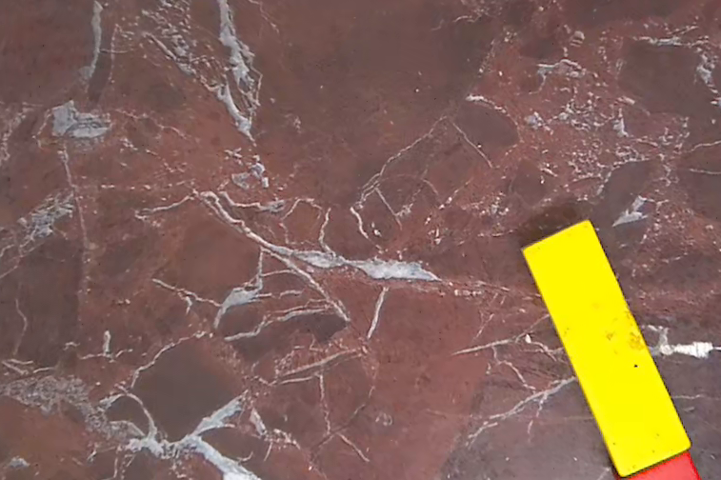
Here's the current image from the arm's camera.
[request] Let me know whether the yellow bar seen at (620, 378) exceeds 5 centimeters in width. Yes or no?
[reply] No
